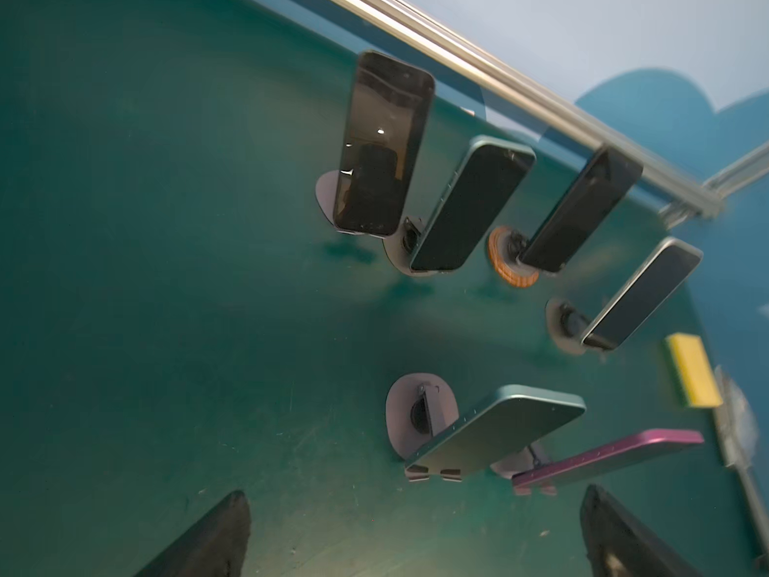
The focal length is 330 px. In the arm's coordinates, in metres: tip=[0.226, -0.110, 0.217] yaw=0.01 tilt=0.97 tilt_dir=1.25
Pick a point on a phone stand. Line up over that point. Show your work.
Phone stand: pixel (419, 402)
Going straight down, the gripper lands at: (299, 488)
Error right in the picture ≈ 0.104 m
Error up in the picture ≈ 0.069 m
Picture right, in the arm's axes = (cos(yaw), sin(yaw)) = (cos(0.01), sin(0.01)) = (1.000, 0.010)
Picture up, in the arm's axes = (-sin(yaw), cos(yaw)) = (-0.010, 1.000)
Move = error right × picture right + error up × picture up = 0.104 × (1.000, 0.010) + 0.069 × (-0.010, 1.000) = (0.103, 0.070) m
Target = tip + move = (0.226, -0.110) + (0.103, 0.070) = (0.329, -0.040) m
Length of the move = √(0.103² + 0.070²) = 0.125 m
Already lined up (within 0.02 m)? 0.125 ≥ 0.02, so no
